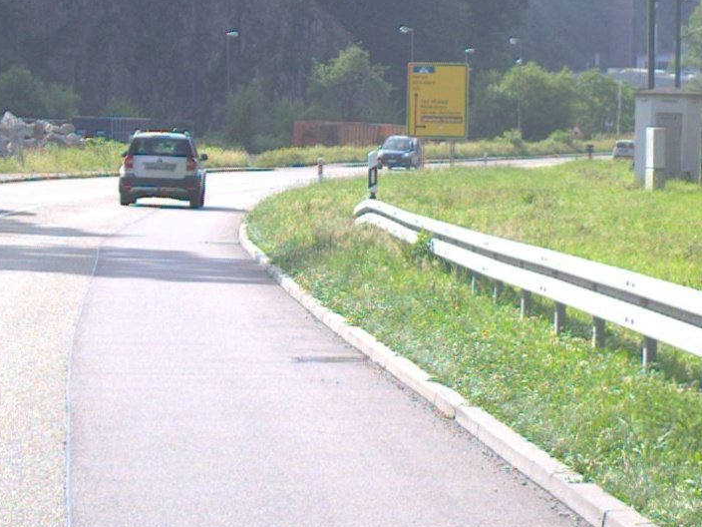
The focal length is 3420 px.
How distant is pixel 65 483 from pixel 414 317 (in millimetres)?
10392

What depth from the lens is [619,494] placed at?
1382 cm

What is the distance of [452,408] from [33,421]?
2.45 metres

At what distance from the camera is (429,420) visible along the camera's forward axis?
1806 centimetres

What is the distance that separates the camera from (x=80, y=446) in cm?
1636

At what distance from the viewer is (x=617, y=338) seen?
22126 mm

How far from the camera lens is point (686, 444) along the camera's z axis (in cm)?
1468

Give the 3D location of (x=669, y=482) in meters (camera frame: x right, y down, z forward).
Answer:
(1.26, 0.85, 13.57)

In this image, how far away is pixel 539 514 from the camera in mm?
13743

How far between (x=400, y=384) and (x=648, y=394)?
3.33 m

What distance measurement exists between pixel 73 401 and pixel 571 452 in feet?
14.4

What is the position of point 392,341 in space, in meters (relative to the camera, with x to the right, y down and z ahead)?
(0.28, 0.54, 23.81)

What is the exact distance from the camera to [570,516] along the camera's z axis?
13691 mm

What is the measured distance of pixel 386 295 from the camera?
90.9 feet

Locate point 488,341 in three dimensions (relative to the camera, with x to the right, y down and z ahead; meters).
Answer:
(0.87, 0.49, 21.86)

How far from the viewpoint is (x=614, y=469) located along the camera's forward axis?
1436 centimetres
